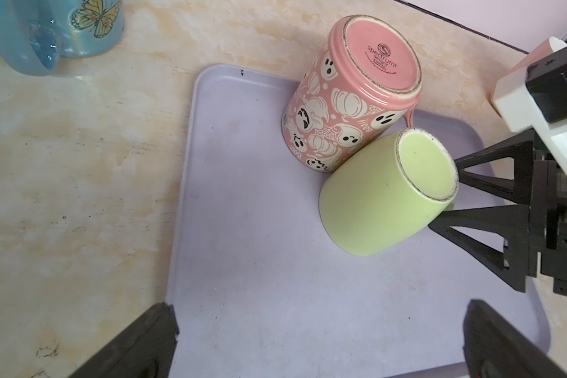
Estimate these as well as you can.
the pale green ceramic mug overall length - 0.12m
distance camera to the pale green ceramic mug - 0.22m
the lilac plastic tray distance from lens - 0.22m
